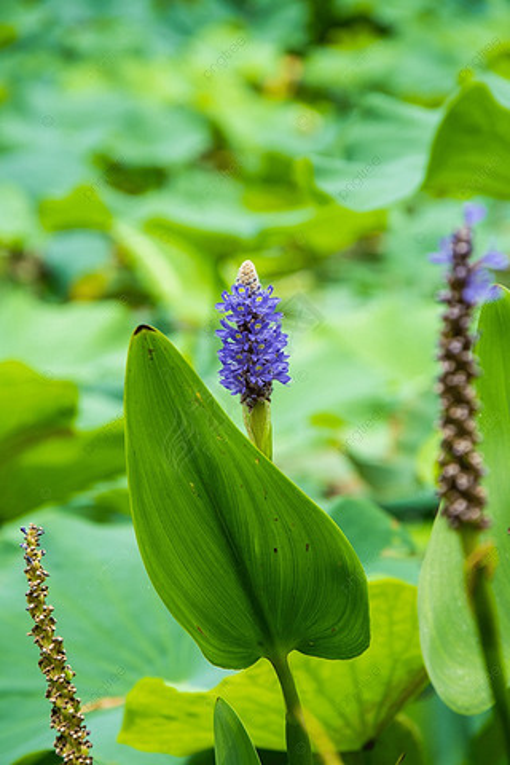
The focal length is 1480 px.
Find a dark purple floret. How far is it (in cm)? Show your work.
Location: (251, 340)
Opposite edges: (247, 262), (254, 405)
Size in pixels = √((254 − 247)² + (405 − 262)²) = 143 px
True size ≈ 7.0 cm
Distance = focal length × true size ÷ size in pixels = 1480 × 7.0 ÷ 143 = 72.4 cm
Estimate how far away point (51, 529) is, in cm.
114.0
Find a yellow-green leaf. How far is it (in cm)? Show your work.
Location: (317, 681)
Opposite edges: (120, 738), (419, 655)
Size in pixels = √((419 − 120)² + (738 − 655)²) = 310 px
True size ≈ 17.8 cm
Distance = focal length × true size ÷ size in pixels = 1480 × 17.8 ÷ 310 = 85.0 cm
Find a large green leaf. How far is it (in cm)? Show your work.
Location: (231, 525)
Opposite edges: (129, 349), (321, 655)
Size in pixels = √((321 − 129)² + (655 − 349)²) = 361 px
True size ≈ 17.5 cm
Distance = focal length × true size ÷ size in pixels = 1480 × 17.5 ÷ 361 = 71.7 cm
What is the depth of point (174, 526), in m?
0.714
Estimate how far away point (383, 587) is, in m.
0.843
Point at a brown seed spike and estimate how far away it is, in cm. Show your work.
Location: (459, 399)
Opposite edges: (459, 230), (459, 526)
Size in pixels = 526 − 230 = 296 px
True size ≈ 12.4 cm
Distance = focal length × true size ÷ size in pixels = 1480 × 12.4 ÷ 296 = 62.0 cm
